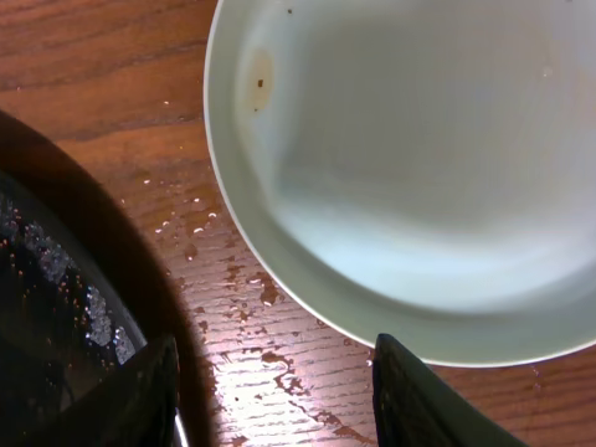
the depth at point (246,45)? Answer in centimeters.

~14.6 cm.

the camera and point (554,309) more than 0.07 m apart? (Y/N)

Y.

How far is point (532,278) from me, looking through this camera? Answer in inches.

~6.4 in.

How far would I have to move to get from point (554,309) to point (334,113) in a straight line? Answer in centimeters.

~11.0 cm.

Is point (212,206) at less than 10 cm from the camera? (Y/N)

N.

